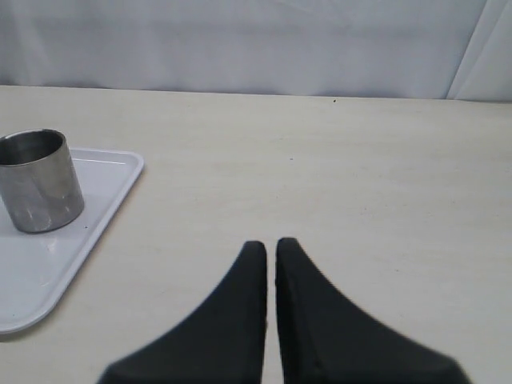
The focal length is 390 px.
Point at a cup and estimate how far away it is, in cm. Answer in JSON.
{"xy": [37, 182], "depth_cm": 36.9}
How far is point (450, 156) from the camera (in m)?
0.534
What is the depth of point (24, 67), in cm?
69.5
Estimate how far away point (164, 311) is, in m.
0.322
